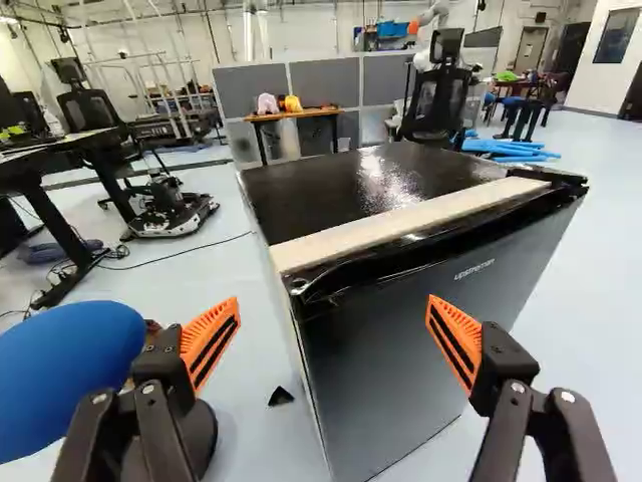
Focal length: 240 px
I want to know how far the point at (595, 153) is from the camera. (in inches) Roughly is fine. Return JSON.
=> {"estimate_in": 118}
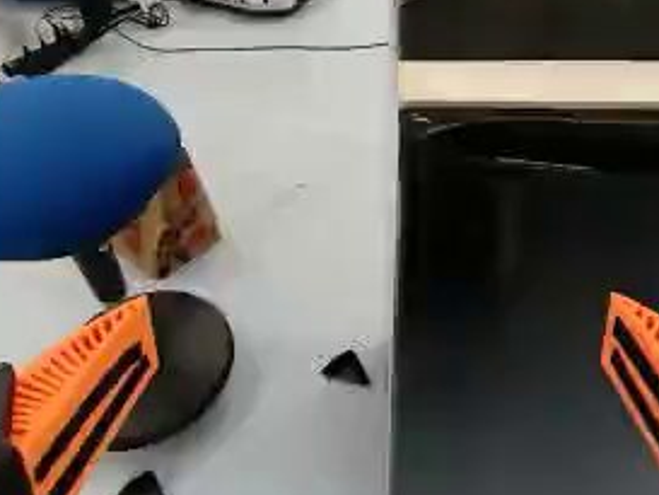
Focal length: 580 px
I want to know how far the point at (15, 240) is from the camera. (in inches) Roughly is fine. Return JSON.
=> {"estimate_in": 25}
